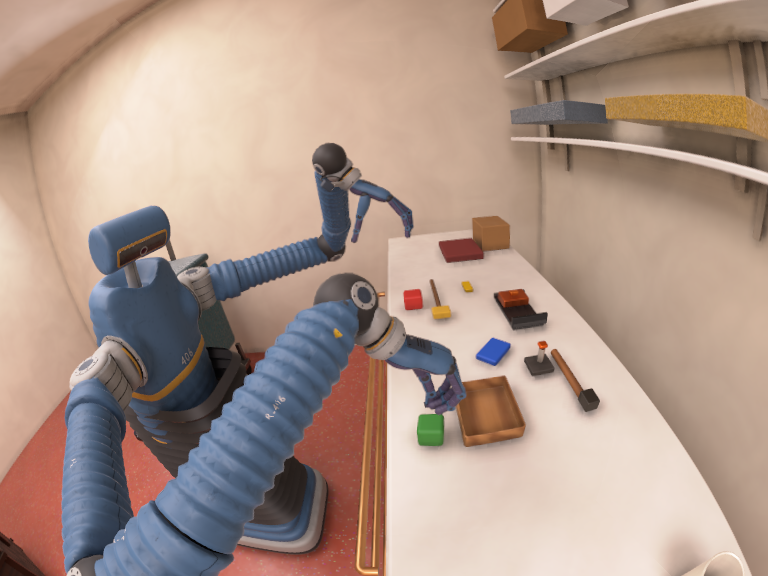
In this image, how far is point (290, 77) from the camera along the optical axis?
152.7 cm

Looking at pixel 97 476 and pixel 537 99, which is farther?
pixel 537 99

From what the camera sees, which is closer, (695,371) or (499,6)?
(695,371)

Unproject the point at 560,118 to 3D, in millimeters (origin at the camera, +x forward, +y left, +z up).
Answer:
(962, -685, 658)

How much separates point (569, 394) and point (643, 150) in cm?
68.3

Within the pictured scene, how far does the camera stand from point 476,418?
0.58 m

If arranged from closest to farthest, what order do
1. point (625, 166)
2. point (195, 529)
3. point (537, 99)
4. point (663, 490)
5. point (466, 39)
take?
point (195, 529), point (663, 490), point (625, 166), point (466, 39), point (537, 99)

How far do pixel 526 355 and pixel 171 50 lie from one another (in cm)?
263.4

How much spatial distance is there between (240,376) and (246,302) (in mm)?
1502

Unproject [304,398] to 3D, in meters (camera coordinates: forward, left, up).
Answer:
(0.290, 0.078, -0.109)

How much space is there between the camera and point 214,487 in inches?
7.93

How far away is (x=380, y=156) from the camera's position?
1.75 metres

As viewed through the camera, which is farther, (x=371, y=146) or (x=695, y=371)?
(x=371, y=146)

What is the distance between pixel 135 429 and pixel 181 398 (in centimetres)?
26.2

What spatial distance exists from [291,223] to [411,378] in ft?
4.98

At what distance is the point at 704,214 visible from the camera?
588 millimetres

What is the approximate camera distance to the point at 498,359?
71.5 centimetres

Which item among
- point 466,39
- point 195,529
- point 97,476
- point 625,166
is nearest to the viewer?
point 195,529

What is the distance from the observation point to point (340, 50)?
1458 millimetres

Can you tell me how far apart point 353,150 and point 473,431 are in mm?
1652

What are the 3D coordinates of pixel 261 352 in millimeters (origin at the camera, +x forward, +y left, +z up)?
(2403, 1003, -528)

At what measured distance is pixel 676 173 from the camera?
67.5cm

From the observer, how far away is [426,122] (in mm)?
1656
